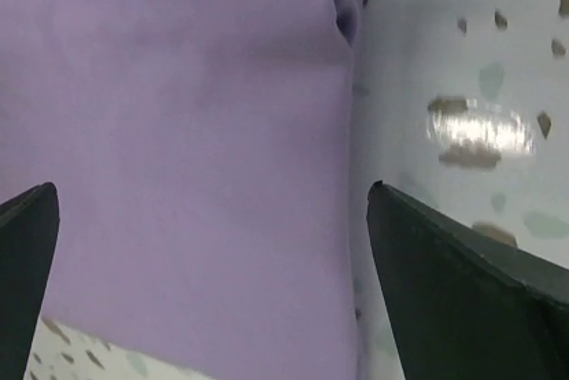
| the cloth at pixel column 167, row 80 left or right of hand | Left |
